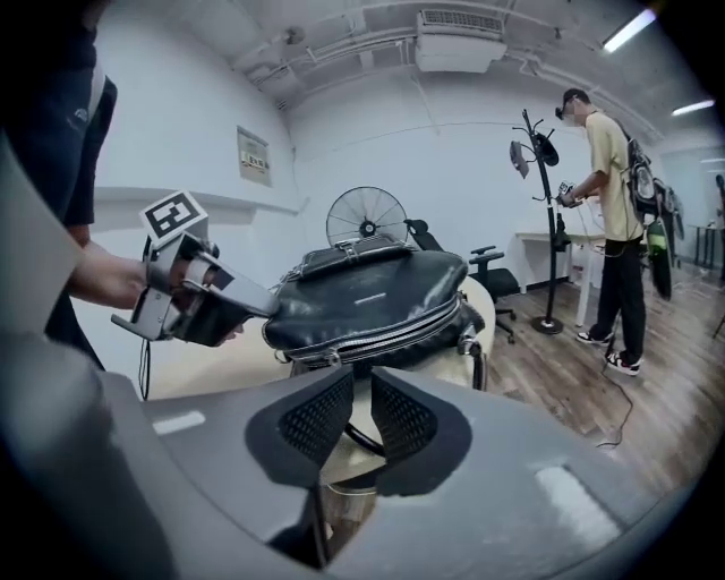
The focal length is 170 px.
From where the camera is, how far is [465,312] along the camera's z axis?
0.549 ft

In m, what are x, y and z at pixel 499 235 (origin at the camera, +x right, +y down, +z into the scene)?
(1.515, -0.555, 1.576)

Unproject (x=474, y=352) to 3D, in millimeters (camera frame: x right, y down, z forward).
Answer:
(104, 63, 137)

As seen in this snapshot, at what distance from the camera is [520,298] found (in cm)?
155.6

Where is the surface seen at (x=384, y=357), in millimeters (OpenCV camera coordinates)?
(19, 63, 142)

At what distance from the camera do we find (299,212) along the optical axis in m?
1.956

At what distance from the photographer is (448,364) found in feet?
0.576

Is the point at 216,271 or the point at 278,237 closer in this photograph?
the point at 216,271

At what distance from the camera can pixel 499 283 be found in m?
1.115

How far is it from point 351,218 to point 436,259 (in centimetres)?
146.3

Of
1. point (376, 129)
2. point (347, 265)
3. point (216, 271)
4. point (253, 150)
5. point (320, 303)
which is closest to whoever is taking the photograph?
point (216, 271)

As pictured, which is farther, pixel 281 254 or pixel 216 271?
pixel 281 254

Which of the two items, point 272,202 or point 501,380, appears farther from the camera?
point 272,202

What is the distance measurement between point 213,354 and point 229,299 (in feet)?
1.023

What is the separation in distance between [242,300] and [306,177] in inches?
88.29

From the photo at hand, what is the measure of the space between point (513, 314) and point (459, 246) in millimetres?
887

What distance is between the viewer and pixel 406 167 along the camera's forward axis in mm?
1625

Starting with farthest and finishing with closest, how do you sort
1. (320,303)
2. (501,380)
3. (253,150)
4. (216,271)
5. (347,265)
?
(253,150) > (501,380) > (347,265) > (320,303) > (216,271)

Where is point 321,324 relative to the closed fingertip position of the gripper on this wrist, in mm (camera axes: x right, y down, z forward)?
(-32, -16, 50)

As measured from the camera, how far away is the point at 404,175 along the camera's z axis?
1.647 m

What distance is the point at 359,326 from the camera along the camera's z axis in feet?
0.495

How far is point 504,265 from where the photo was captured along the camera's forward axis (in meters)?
1.631

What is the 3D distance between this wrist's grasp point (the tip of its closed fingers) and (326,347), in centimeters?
4.0

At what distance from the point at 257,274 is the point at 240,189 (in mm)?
725

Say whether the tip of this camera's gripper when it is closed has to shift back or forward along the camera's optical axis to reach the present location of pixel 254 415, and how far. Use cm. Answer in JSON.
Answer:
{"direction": "back", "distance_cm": 6.1}

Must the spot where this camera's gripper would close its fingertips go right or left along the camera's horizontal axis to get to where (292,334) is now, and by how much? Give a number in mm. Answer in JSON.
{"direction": "left", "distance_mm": 57}

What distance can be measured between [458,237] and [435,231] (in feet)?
0.848
